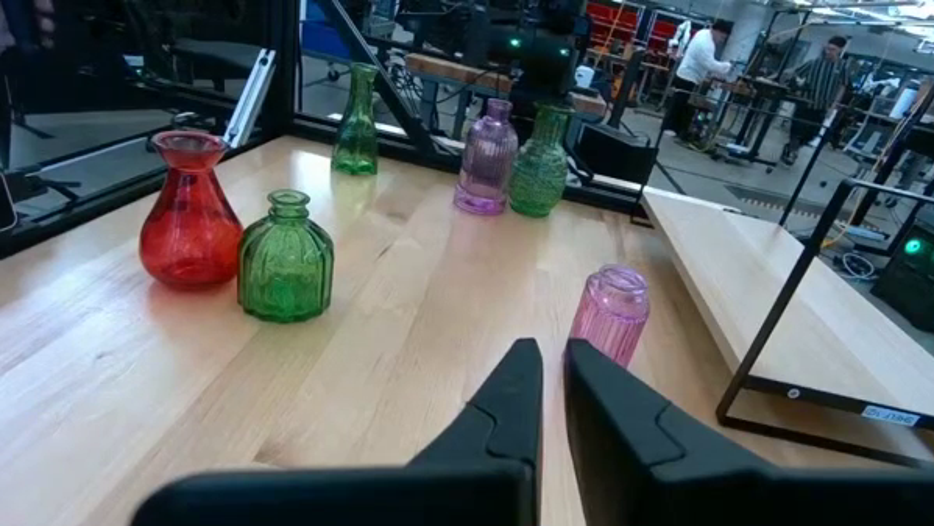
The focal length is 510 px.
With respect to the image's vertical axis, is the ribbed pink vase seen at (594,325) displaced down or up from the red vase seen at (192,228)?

Down

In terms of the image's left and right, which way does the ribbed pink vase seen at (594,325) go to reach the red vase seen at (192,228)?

Left

